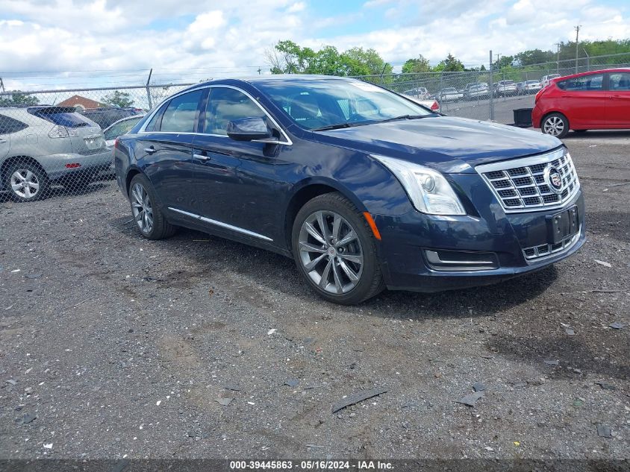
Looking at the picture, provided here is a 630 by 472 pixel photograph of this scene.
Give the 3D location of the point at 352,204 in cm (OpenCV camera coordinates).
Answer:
(26, -22, 427)

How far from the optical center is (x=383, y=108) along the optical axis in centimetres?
553

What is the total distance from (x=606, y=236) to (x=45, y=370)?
16.3 feet

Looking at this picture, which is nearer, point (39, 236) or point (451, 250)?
point (451, 250)

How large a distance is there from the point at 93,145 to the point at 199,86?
5854mm

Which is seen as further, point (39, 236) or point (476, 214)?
point (39, 236)

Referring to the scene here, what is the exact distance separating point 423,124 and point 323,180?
1.18 meters

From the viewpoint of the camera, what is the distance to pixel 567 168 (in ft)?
15.0

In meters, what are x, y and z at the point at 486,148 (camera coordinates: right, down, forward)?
(1.17, -0.59, 4.16)

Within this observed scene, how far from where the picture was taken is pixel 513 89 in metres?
28.5

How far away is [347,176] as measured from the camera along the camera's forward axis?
4.24 metres

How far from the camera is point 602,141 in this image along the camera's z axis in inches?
515

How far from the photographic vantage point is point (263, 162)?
4883 mm

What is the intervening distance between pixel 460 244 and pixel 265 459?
188cm

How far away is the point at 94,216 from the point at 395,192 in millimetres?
6006

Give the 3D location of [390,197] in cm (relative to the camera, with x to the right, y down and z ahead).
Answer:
(50, -25, 402)

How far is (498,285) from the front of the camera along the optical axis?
4733mm

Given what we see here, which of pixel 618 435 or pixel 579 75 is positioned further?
pixel 579 75

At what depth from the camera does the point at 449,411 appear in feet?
10.2

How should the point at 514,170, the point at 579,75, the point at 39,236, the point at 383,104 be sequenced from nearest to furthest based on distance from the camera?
1. the point at 514,170
2. the point at 383,104
3. the point at 39,236
4. the point at 579,75

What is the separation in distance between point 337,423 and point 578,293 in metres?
2.34

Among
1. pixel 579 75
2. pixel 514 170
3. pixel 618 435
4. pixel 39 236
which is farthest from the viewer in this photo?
pixel 579 75

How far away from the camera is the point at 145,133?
6.67 meters
